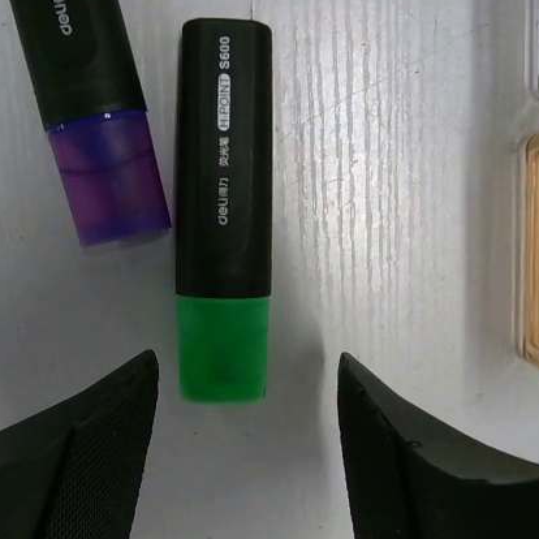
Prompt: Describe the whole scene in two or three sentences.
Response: Two dark-bodied Deli highlighters, one with a green end and one with a purple end, lie on a pale, streaky surface. Two black gripper fingers reach in from the bottom corners. Part of a clear-edged object with an orange-tan inside shows at the right edge.

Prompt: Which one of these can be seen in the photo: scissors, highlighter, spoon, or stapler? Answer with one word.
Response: Highlighter

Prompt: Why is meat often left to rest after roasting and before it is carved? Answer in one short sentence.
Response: Resting helps the meat keep more of its juices when it is cut.

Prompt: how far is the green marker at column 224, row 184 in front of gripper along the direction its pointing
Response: 1.2 in in the pointing direction.

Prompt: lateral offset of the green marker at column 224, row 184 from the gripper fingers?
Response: About 0.2 in to the left.

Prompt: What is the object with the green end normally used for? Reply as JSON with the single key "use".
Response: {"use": "marking or highlighting text"}

